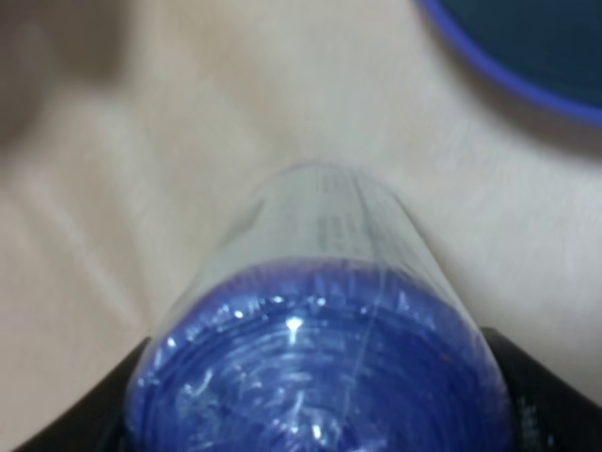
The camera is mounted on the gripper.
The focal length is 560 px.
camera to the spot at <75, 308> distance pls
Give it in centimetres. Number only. 21
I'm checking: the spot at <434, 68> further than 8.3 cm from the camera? yes
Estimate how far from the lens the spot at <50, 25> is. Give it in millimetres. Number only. 188
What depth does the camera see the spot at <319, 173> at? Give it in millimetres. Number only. 191
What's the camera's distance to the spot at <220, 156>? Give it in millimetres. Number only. 194
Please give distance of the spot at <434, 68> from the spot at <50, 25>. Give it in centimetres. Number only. 13
